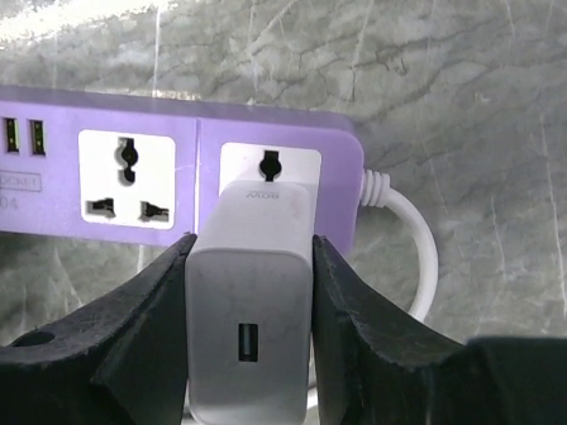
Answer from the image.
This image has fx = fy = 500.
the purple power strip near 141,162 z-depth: 169 millimetres
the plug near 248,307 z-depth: 120 millimetres
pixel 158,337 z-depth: 96 millimetres
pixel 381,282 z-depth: 215 millimetres
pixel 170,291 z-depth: 106 millimetres
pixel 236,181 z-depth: 168 millimetres
